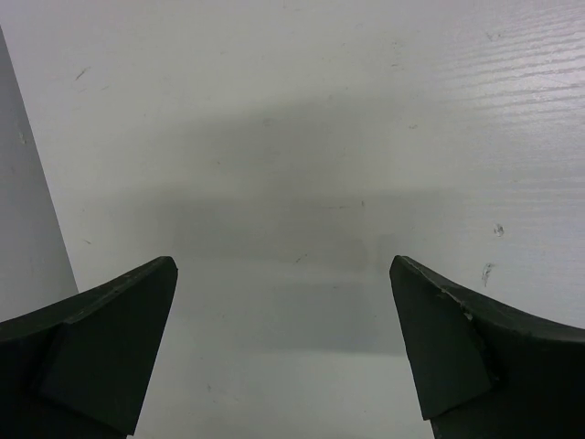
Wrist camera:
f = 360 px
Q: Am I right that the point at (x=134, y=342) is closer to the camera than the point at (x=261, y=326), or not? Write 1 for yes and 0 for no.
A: 1
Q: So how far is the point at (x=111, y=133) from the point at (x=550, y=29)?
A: 8.6 inches
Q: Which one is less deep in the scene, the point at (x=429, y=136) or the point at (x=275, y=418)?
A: the point at (x=429, y=136)
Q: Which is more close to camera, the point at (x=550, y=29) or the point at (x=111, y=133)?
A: the point at (x=550, y=29)
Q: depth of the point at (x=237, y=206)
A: 7.7 inches
